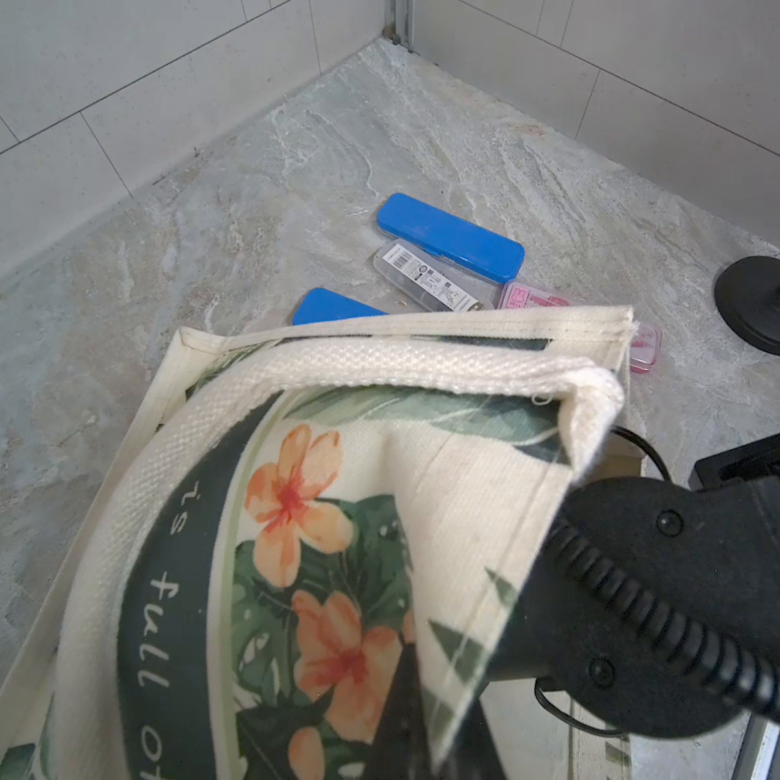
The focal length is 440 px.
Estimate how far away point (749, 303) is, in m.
0.45
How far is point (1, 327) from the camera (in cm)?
39.0
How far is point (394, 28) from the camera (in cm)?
65.4
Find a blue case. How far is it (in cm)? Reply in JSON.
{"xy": [454, 239], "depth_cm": 45.6}
